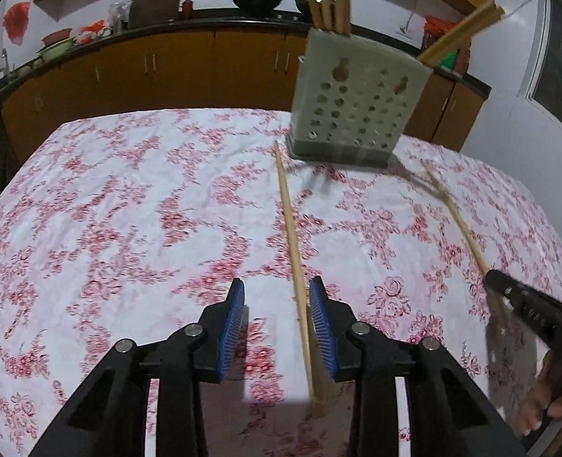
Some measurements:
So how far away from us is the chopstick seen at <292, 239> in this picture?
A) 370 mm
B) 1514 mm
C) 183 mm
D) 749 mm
C) 183 mm
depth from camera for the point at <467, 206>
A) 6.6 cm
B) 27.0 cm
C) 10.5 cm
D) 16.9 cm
B) 27.0 cm
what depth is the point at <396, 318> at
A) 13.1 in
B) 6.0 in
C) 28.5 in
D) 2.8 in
B) 6.0 in
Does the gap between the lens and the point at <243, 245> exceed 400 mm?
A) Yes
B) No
B) No
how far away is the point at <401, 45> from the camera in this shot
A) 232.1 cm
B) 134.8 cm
B) 134.8 cm
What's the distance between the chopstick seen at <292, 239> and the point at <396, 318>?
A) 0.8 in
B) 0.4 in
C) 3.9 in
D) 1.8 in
C) 3.9 in
